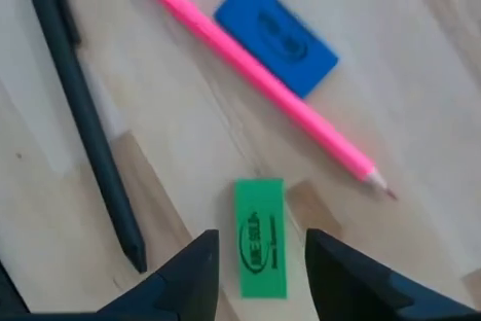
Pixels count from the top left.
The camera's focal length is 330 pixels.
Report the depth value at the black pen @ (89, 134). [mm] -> It's roughly 142 millimetres from the lens.
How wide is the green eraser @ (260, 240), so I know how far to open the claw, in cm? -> Looks like 2.0 centimetres.
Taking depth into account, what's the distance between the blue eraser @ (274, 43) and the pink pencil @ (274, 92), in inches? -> Roughly 0.7 inches in a straight line.
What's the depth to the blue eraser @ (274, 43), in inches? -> Around 5.0 inches.
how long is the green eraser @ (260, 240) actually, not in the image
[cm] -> It measures roughly 4.9 centimetres.
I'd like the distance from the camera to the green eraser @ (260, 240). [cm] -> 13.7 centimetres.
